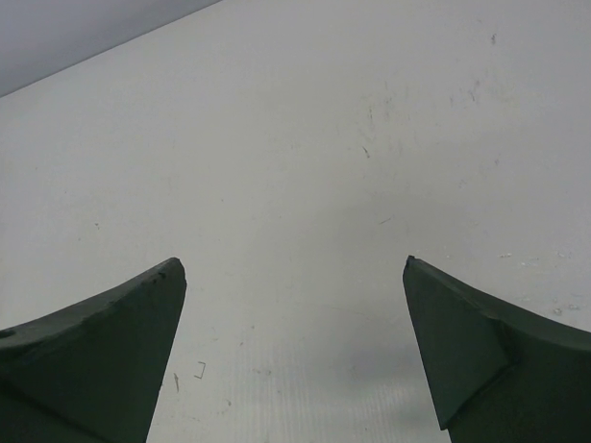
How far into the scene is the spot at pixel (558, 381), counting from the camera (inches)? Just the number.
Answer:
2.4
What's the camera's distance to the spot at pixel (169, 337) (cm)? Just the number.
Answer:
13.2
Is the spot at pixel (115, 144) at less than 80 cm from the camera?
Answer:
Yes.
